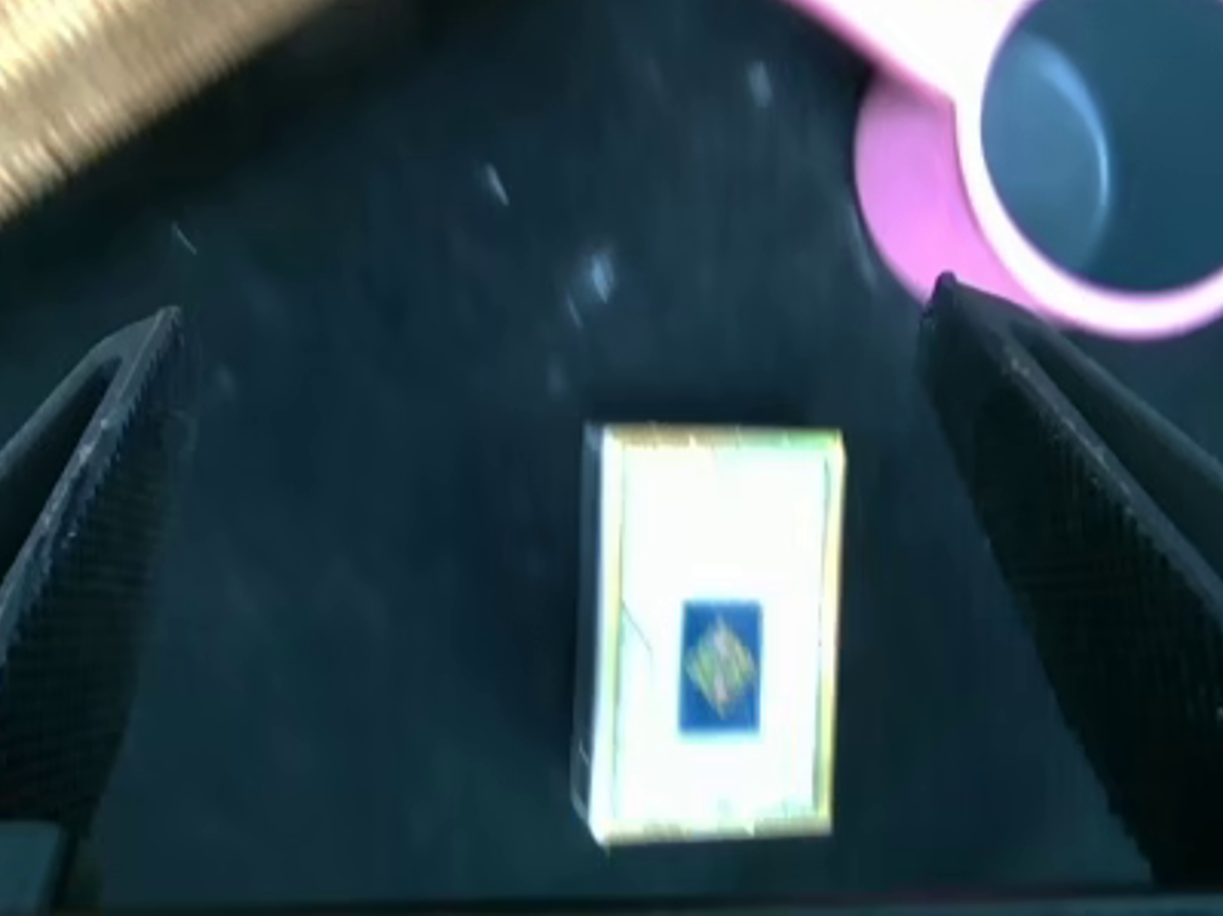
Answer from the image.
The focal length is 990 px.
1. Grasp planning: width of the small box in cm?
6.2
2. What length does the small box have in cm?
9.8
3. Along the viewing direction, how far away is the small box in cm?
23.4
